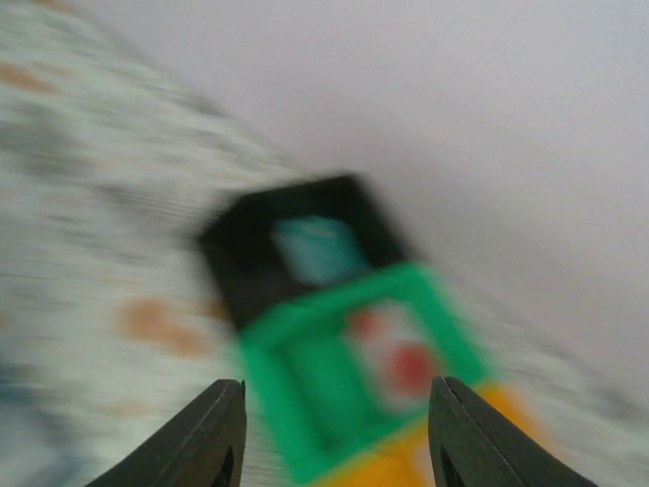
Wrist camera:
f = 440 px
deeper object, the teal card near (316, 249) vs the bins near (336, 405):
teal card
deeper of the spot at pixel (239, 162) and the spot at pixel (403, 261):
spot at pixel (239, 162)
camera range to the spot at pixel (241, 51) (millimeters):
488
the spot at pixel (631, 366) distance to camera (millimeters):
453
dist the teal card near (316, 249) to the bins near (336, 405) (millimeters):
153
